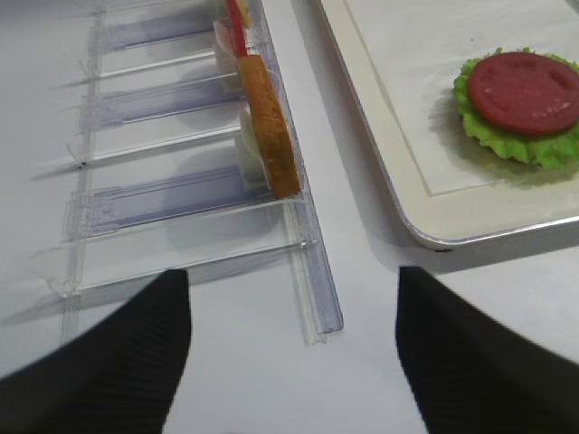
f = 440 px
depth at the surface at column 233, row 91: 16 in
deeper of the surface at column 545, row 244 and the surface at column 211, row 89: the surface at column 211, row 89
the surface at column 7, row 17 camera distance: 20 in
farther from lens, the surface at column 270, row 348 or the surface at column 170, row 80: the surface at column 170, row 80
